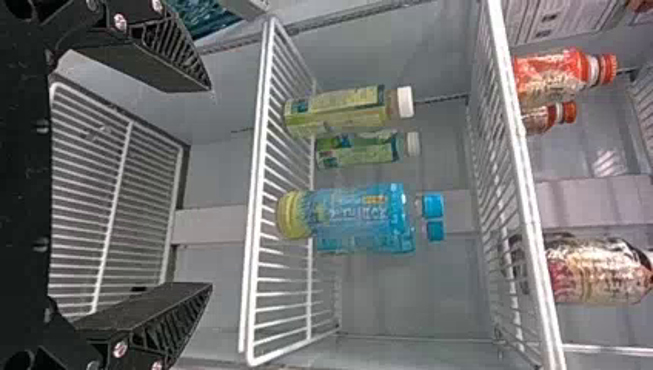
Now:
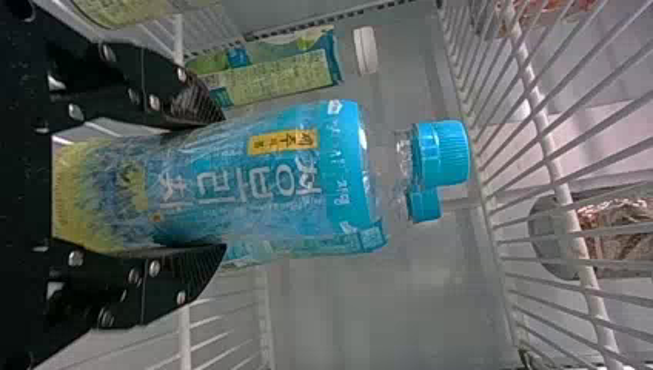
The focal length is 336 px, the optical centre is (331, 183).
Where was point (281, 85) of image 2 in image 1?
[366, 159]
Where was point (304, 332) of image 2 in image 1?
[359, 304]
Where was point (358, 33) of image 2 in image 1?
[409, 134]
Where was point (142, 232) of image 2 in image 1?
[319, 229]
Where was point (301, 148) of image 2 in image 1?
[381, 202]
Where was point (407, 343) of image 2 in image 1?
[425, 319]
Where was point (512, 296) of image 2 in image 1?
[491, 295]
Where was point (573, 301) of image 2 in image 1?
[536, 305]
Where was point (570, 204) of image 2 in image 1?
[502, 238]
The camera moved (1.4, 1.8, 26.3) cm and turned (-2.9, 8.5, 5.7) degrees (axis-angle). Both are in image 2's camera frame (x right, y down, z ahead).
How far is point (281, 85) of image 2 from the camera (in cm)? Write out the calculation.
In image 1: (366, 159)
Lens distortion: small
Corrected for the turn = (366, 159) rotated by (2.9, -8.5, -5.7) degrees = (313, 141)
Parallax in y = 141 - 85 = 56 px
Pixels from centre = 141 - 183 = -42 px
Depth = (focal length × move down - pixels from centre × move ahead) / parallax = (336 × 1.8 - (-42) × 26.3) / 56 = (604.8 - (-1104.6)) / 56 = 1709.4 / 56 = 30.5 cm
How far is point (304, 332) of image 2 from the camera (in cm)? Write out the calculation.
In image 1: (359, 304)
Lens distortion: small
Corrected for the turn = (359, 304) rotated by (2.9, -8.5, -5.7) degrees = (320, 284)
Parallax in y = 284 - 332 = -48 px
Pixels from centre = 284 - 183 = 101 px
Depth = (focal length × move down - pixels from centre × move ahead) / parallax = (336 × 1.8 - 101 × 26.3) / (-48) = (604.8 - 2656.3) / (-48) = -2051.5 / (-48) = 42.7 cm
